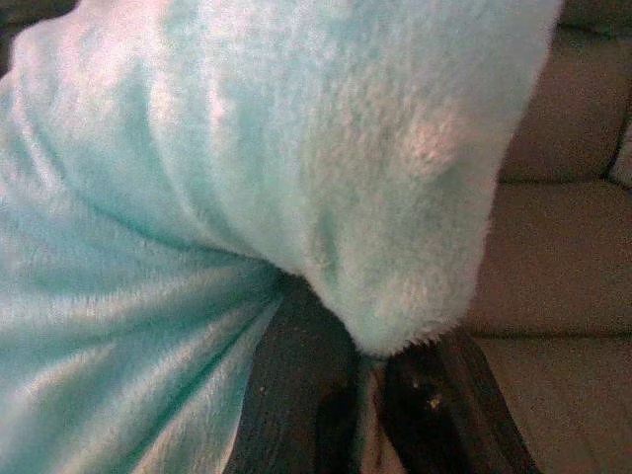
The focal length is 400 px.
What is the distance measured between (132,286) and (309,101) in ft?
0.20

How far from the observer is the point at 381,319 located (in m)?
0.06

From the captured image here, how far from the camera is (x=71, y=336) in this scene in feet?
0.30

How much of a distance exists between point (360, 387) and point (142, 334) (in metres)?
0.05

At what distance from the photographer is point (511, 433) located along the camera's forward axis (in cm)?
6.0

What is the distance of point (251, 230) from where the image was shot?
0.237 ft

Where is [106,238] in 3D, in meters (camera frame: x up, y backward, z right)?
(-0.001, -0.092, -0.048)

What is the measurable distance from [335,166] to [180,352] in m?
0.06

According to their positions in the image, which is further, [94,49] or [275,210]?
[94,49]

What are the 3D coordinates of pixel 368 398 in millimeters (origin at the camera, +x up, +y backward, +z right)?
(-29, -69, 9)

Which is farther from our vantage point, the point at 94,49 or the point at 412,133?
the point at 94,49

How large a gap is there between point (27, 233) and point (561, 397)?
19.42 inches

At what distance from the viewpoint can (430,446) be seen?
64 mm

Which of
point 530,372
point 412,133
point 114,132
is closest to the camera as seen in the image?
point 412,133

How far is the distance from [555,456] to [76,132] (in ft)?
1.54

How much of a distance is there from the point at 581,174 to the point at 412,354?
2.973 feet

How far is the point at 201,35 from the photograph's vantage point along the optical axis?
0.07m

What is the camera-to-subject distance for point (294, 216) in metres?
0.06

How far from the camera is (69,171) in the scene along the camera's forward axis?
0.09 metres

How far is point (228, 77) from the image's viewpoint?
62mm

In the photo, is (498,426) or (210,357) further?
(210,357)

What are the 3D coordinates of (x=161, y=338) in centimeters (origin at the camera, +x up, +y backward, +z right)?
(-2.4, -9.2, -3.6)

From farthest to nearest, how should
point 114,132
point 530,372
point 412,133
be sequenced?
point 530,372
point 114,132
point 412,133
